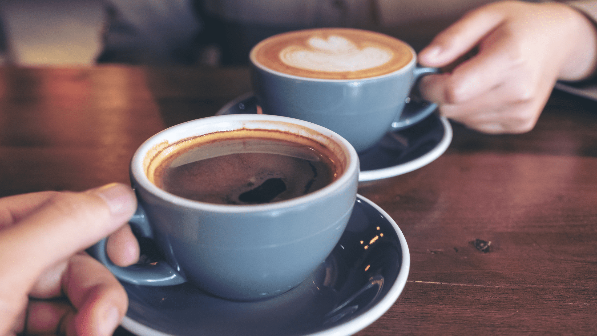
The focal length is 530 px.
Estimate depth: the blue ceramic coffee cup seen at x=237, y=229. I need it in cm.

Around 19.4 cm.

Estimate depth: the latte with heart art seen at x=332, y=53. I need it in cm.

Around 35.3 cm.

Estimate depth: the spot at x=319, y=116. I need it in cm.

Around 31.4 cm.

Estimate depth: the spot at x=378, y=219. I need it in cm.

Around 24.6 cm.

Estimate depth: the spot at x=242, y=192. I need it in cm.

Around 21.7 cm.

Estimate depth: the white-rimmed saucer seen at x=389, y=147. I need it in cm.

Around 35.4 cm.

